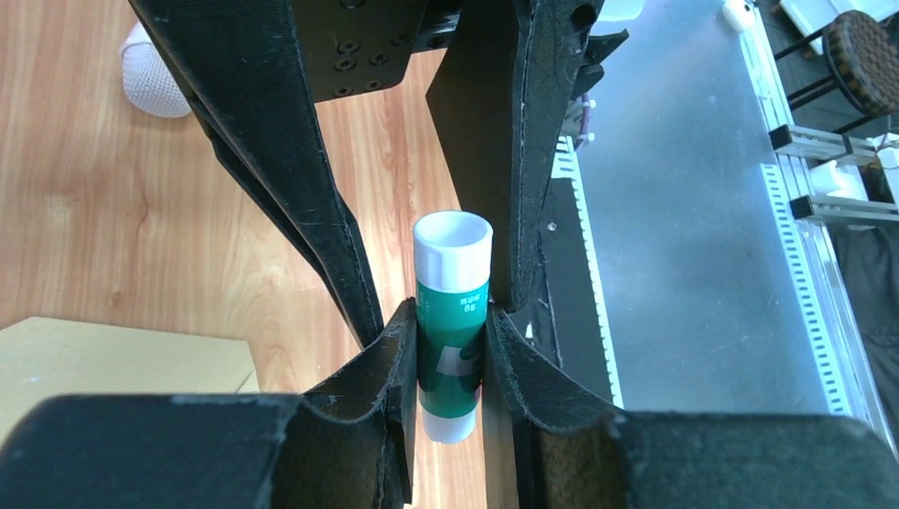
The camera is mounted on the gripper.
Of the green-and-white glue stick at x=454, y=233 and the small white cap at x=447, y=429, the one farther from the camera is the small white cap.
The green-and-white glue stick at x=454, y=233 and the small white cap at x=447, y=429 sit about 7 centimeters from each other.
